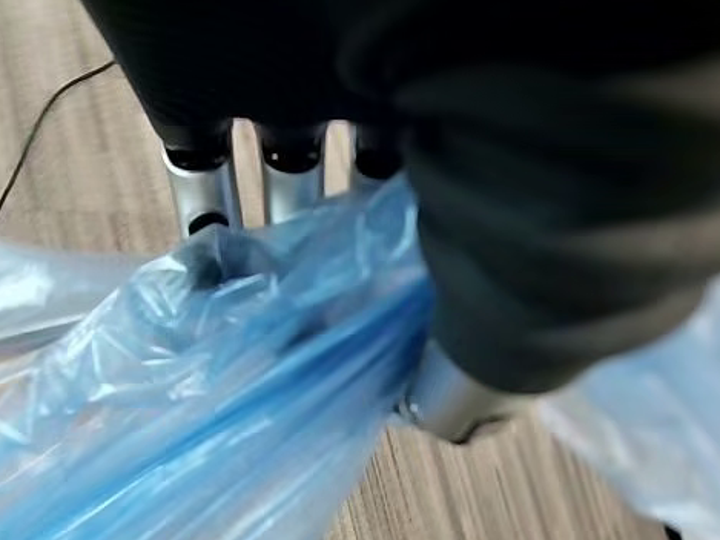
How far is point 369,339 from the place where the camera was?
11.8cm

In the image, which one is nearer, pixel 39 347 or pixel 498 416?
pixel 498 416

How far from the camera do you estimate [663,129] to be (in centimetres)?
4.6

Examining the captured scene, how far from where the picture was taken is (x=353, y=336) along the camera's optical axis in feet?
0.389

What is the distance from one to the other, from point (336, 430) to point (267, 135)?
0.079m

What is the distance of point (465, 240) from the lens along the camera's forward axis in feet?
0.205

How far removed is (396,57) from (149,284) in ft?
0.325

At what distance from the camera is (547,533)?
103.1 cm

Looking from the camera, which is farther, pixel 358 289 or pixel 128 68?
pixel 358 289

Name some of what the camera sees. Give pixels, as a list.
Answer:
- bag [178, 434]

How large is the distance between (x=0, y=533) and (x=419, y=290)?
0.118 meters

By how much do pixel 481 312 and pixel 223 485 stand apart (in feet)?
0.268

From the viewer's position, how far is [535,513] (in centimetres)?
102.1

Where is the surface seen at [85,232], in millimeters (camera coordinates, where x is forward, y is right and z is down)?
(617, -338, -44)

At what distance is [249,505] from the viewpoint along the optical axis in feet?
0.375

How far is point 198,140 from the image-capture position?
116 mm

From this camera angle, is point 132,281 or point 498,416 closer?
point 498,416

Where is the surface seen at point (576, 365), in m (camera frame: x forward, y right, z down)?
(0.068, 0.032, 0.014)
